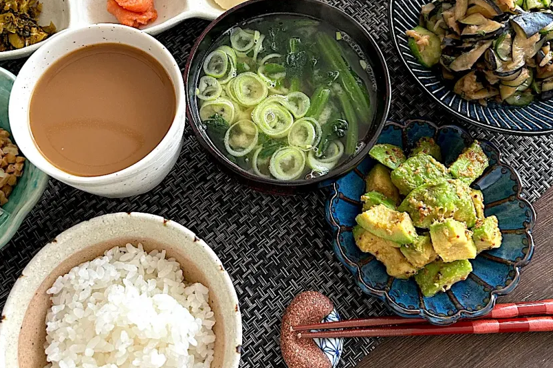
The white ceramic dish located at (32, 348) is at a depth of 0.510 metres.
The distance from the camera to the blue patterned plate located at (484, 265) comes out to 0.550 metres.
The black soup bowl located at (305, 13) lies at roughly 0.573 metres from the camera.
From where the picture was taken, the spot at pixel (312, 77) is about 0.571 metres away.
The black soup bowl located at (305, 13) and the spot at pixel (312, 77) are 0.038 metres apart.
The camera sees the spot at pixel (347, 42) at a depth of 0.568 metres.
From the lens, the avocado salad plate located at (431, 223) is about 0.534 metres away.
